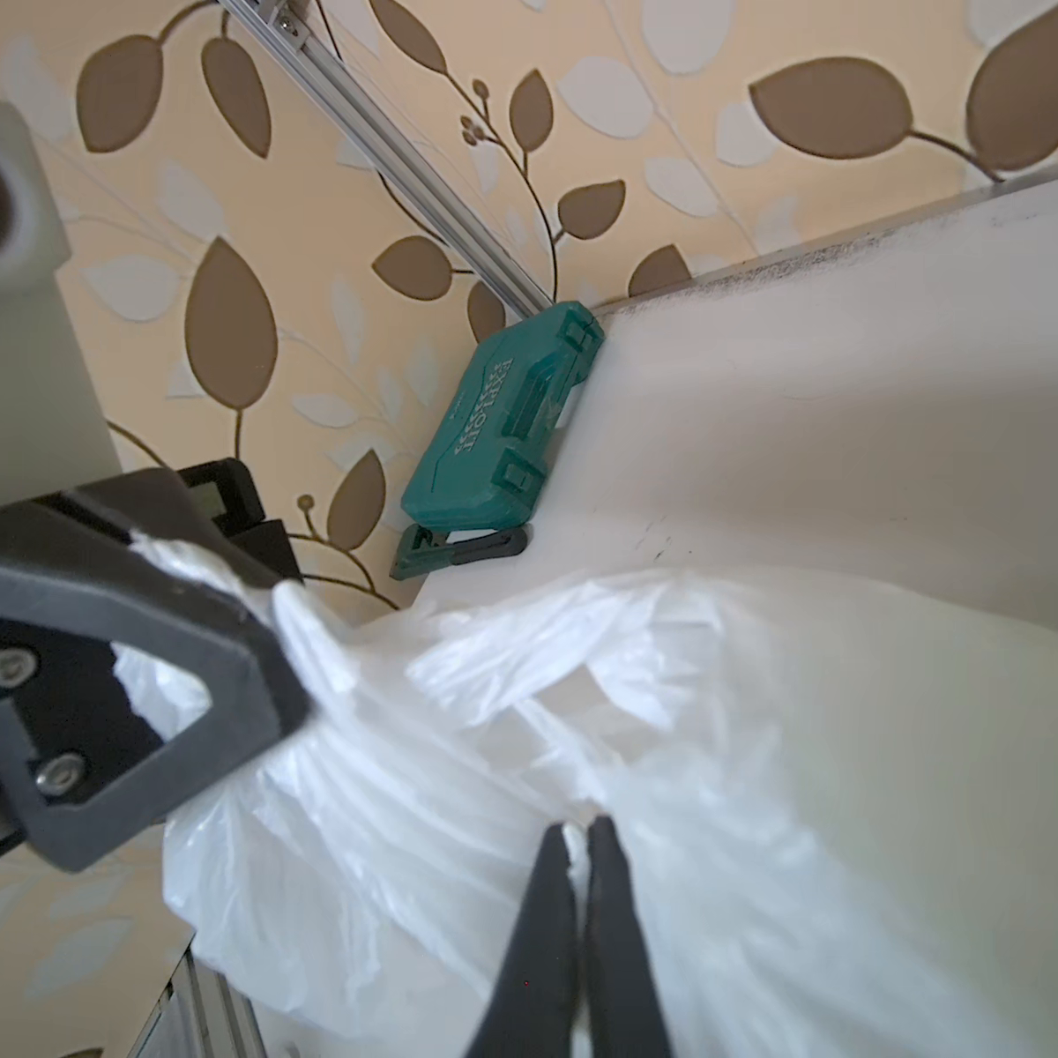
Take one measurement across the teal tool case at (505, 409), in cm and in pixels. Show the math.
Actual span ≈ 28.2 cm
Edge pixels: (445, 565), (544, 311)
Span in the image = √((544 - 445)² + (565 - 311)²) = 273 px
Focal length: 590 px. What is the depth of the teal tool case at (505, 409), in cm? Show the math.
Distance from the camera = focal length · actual span / span in the image = 590 · 28.2 / 273 = 60.9 cm
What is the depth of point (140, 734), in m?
0.122
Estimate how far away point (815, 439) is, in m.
0.387
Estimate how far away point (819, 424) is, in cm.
39.0
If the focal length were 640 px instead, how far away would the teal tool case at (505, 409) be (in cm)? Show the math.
Distance from the camera = focal length · actual span / span in the image = 640 · 28.2 / 273 = 66.1 cm
